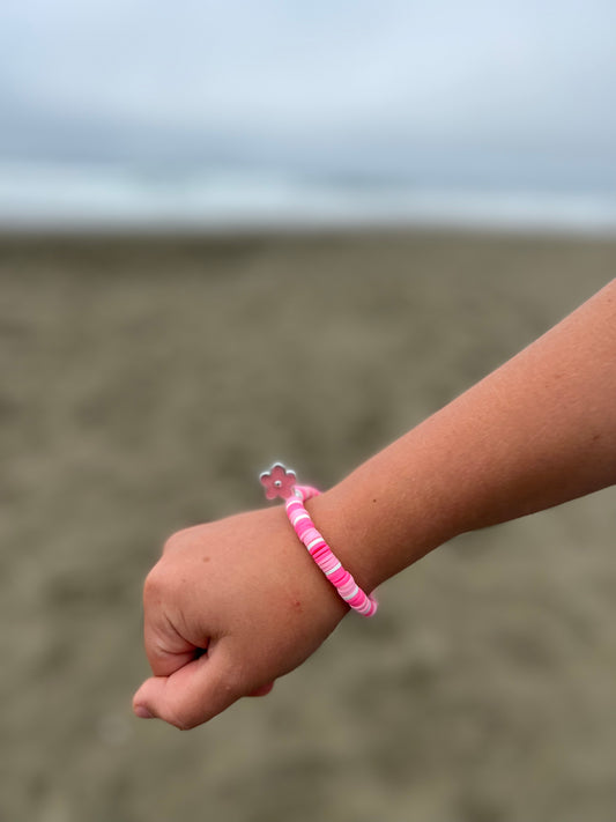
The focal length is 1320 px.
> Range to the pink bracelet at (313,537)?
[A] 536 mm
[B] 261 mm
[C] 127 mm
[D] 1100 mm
A
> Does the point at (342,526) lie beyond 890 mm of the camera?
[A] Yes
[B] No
B
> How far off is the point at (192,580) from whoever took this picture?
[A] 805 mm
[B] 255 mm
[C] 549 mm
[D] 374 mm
C
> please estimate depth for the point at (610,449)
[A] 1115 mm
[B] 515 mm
B
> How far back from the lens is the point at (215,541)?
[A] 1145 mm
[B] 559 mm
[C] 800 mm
B
